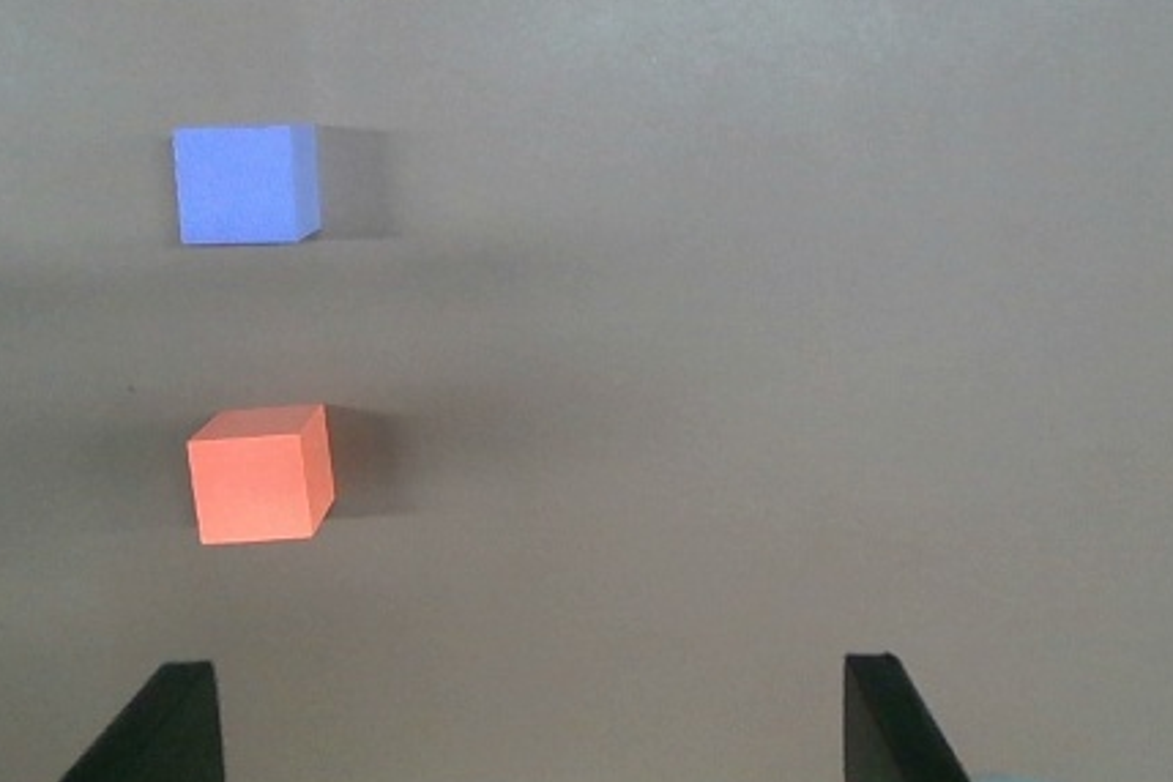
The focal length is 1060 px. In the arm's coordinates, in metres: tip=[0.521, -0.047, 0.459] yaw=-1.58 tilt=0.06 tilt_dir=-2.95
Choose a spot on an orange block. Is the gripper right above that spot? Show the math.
Orange block: at (258, 463)
Going straight down, the gripper lands at: (567, 259)
Offset right in the picture ≈ -0.169 m
Offset up in the picture ≈ -0.101 m
Picture right, in the arm's axes = (cos(yaw), sin(yaw)) = (cos(-1.58), sin(-1.58)) = (-0.009, -1.000)
Picture up, in the arm's axes = (-sin(yaw), cos(yaw)) = (1.000, -0.009)
Move = offset right · picture right + offset up · picture up = -0.169 · (-0.009, -1.000) + (-0.101) · (1.000, -0.009) = (-0.099, 0.170) m
Target = tip + move = (0.521, -0.047) + (-0.099, 0.170) = (0.422, 0.123) m
Distance to move = √((-0.099)² + 0.170²) = 0.197 m
Lined up (within 0.02 m)? 0.197 ≥ 0.02, so no
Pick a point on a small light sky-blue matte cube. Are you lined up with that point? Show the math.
Small light sky-blue matte cube: at (247, 179)
Going straight down, the gripper lands at: (567, 259)
Offset right in the picture ≈ -0.163 m
Offset up in the picture ≈ 0.053 m
Picture right, in the arm's axes = (cos(yaw), sin(yaw)) = (cos(-1.58), sin(-1.58)) = (-0.009, -1.000)
Picture up, in the arm's axes = (-sin(yaw), cos(yaw)) = (1.000, -0.009)
Move = offset right · picture right + offset up · picture up = -0.163 · (-0.009, -1.000) + 0.053 · (1.000, -0.009) = (0.054, 0.163) m
Target = tip + move = (0.521, -0.047) + (0.054, 0.163) = (0.575, 0.116) m
Distance to move = √(0.054² + 0.163²) = 0.172 m
Lined up (within 0.02 m)? 0.172 ≥ 0.02, so no
